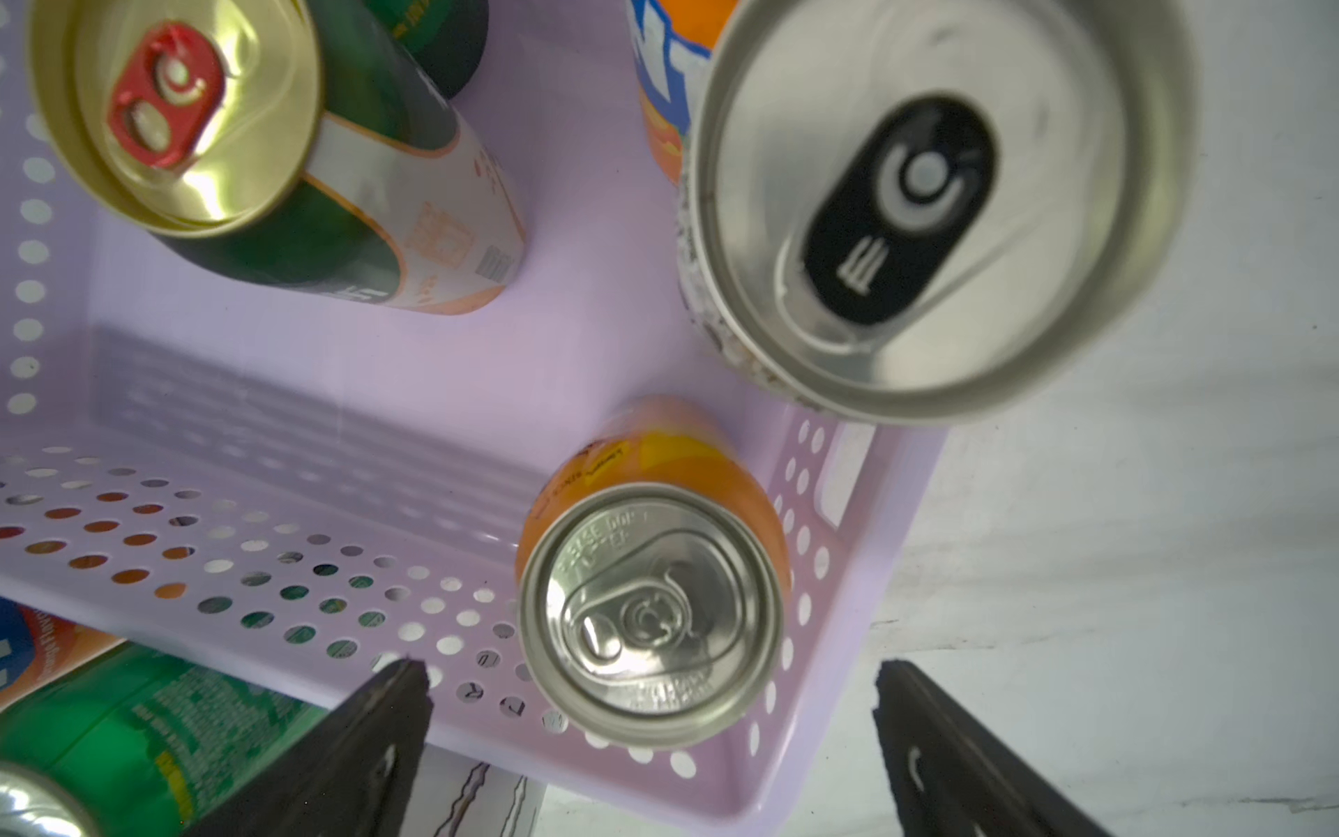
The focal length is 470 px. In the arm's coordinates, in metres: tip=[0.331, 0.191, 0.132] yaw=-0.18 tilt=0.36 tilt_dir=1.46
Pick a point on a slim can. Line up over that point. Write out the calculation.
Slim can: at (653, 565)
Spot straight below the gripper: (655, 678)
Gap right in the picture ≈ -0.001 m
Gap up in the picture ≈ 0.023 m
Picture right, in the arm's axes = (cos(yaw), sin(yaw)) = (cos(-0.18), sin(-0.18)) = (0.984, -0.179)
Picture up, in the arm's axes = (-sin(yaw), cos(yaw)) = (0.179, 0.984)
Move = gap right * picture right + gap up * picture up = -0.001 * (0.984, -0.179) + 0.023 * (0.179, 0.984) = (0.003, 0.023) m
New position = tip + move = (0.331, 0.191) + (0.003, 0.023) = (0.334, 0.214) m
Distance to move = sqrt(0.003^2 + 0.023^2) = 0.023 m
Lined up to begin with (within 0.02 m)? 0.023 >= 0.02, so no
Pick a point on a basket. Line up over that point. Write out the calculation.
Basket: at (276, 466)
Spot straight below the gripper: (655, 678)
Gap right in the picture ≈ -0.179 m
Gap up in the picture ≈ 0.016 m
Picture right, in the arm's axes = (cos(yaw), sin(yaw)) = (cos(-0.18), sin(-0.18)) = (0.984, -0.179)
Picture up, in the arm's axes = (-sin(yaw), cos(yaw)) = (0.179, 0.984)
Move = gap right * picture right + gap up * picture up = -0.179 * (0.984, -0.179) + 0.016 * (0.179, 0.984) = (-0.173, 0.048) m
New position = tip + move = (0.331, 0.191) + (-0.173, 0.048) = (0.158, 0.239) m
Distance to move = sqrt((-0.173)^2 + 0.048^2) = 0.180 m
Lined up to begin with (within 0.02 m)? 0.180 >= 0.02, so no
